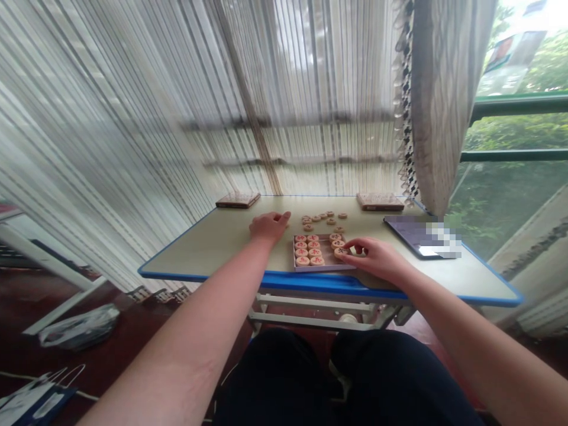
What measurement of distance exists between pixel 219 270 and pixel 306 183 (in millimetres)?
467

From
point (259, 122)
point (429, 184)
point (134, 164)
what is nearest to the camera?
point (429, 184)

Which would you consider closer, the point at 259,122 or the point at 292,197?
the point at 259,122

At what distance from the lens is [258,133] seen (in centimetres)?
53.3

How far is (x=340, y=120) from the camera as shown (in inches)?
18.67

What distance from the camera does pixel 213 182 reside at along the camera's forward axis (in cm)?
68.8

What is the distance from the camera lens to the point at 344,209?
60.9cm

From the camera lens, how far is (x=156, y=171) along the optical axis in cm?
58.4

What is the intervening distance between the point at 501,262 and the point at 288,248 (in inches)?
35.14

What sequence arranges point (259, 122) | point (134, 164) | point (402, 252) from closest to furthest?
point (402, 252)
point (259, 122)
point (134, 164)

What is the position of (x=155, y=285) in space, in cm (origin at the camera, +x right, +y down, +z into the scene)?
(-75.0, 56.5, 114.1)

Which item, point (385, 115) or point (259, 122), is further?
point (259, 122)

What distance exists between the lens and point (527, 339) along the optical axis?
2.513 ft

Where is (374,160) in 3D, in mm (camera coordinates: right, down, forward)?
(278, -211, 547)

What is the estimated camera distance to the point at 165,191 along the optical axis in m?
0.649

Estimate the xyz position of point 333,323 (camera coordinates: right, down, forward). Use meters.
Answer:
(0.197, 0.573, 0.722)

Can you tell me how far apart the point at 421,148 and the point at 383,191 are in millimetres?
248

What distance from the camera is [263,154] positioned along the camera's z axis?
1.914ft

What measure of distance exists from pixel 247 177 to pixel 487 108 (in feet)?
2.338

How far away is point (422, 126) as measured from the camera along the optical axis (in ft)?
1.207

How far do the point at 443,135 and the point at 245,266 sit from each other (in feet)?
1.721

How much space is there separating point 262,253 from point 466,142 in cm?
622.8
